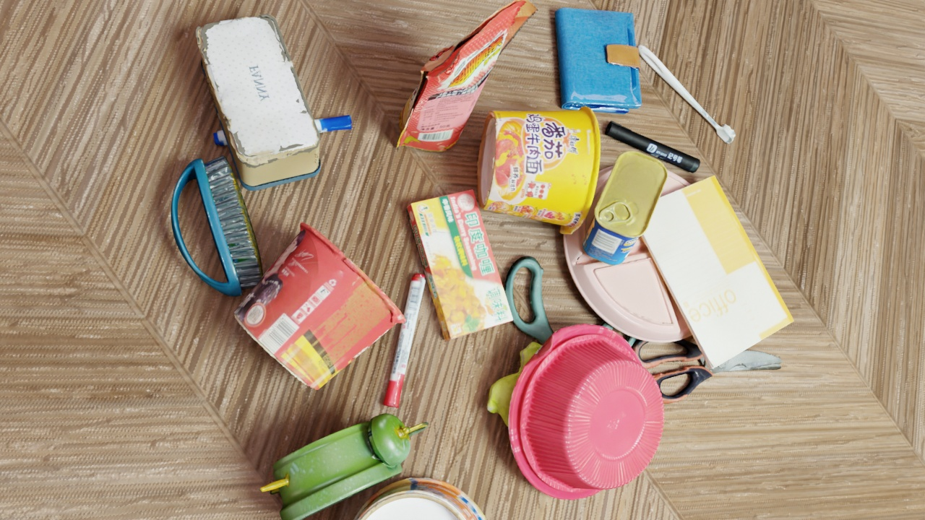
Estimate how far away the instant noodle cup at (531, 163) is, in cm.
73.4
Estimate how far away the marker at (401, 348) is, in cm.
71.0
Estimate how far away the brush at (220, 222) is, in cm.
65.6
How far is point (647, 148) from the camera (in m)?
0.839
